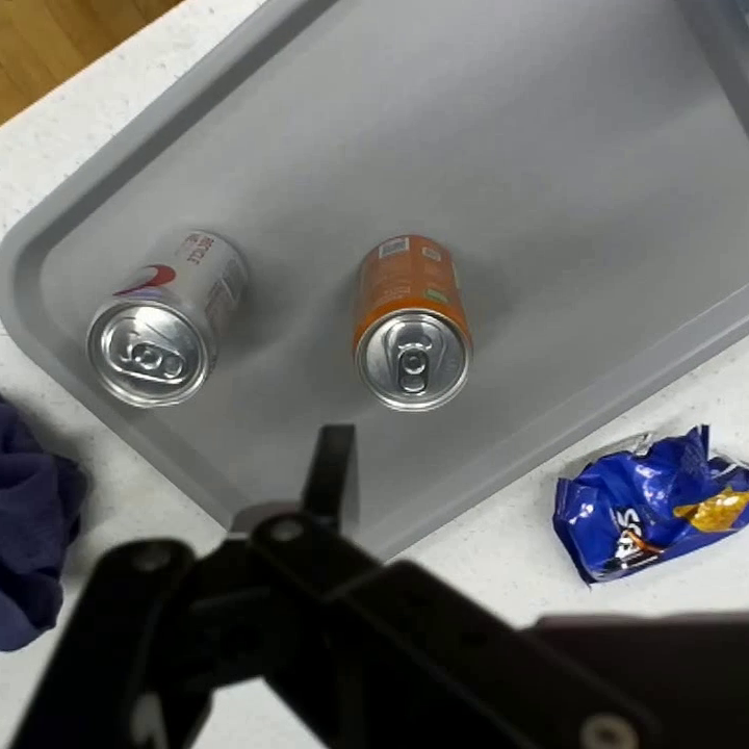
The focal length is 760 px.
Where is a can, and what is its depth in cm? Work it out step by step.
Position in the image: (414, 336)
Edge pixels: (356, 323), (466, 323)
Size in pixels = 466 - 356 = 110 px
Real size ≈ 5.0 cm
Distance from the camera = focal length × real size / size in pixels = 760 × 5.0 / 110 = 34.5 cm
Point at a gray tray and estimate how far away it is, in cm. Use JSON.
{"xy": [562, 133], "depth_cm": 40.9}
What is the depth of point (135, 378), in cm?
34.9
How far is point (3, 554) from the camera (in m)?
0.440
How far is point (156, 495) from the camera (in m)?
0.508
